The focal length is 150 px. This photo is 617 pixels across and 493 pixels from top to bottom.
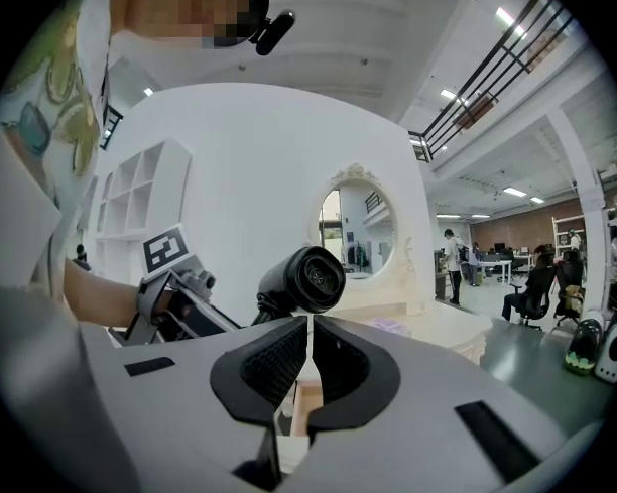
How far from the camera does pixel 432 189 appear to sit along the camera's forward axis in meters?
2.728

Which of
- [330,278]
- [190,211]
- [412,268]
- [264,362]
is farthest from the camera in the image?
[190,211]

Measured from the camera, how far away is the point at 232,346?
0.065m

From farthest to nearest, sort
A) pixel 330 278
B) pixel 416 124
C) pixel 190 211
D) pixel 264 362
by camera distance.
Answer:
pixel 416 124
pixel 190 211
pixel 330 278
pixel 264 362

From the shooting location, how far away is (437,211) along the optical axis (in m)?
3.739

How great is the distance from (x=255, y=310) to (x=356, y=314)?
0.557 metres

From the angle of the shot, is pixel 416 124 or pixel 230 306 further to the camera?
pixel 416 124

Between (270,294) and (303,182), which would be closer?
(270,294)

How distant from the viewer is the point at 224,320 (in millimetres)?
133

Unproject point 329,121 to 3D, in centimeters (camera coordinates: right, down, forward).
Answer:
(15.0, -89.5, 90.2)

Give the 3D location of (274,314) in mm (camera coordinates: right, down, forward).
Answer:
(-38, 76, 162)

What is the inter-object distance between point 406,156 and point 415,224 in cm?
50.3

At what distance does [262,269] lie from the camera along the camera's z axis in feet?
2.770

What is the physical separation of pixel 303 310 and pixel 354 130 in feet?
3.940

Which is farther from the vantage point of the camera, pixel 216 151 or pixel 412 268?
pixel 216 151

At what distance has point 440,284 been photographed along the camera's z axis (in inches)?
124.48

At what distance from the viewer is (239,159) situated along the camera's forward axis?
0.900 m

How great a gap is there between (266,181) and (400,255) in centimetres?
91.0

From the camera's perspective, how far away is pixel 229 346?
65mm

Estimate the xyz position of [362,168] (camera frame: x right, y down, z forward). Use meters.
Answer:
(0.318, -0.455, 0.810)

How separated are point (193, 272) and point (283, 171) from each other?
878 mm

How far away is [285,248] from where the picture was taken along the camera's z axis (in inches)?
33.39

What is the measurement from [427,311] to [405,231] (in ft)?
1.503
